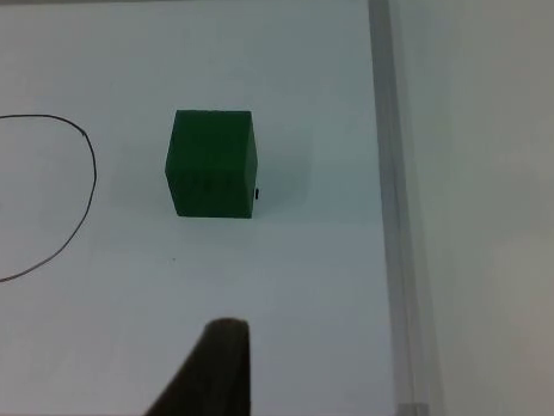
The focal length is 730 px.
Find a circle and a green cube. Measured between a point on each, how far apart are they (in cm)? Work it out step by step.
Circle: at (91, 181), depth ≈ 49.6 cm
Green cube: at (211, 163), depth ≈ 43.2 cm
Offset across the image ≈ 8.9 cm
Depth offset = 49.6 − 43.2 = 6.4 cm
Distance = √(offset across the image² + depth offset²) = √(8.9² + 6.4²) = 11.0 cm
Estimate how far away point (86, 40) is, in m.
0.59
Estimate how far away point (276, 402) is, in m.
0.39
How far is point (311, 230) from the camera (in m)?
0.46
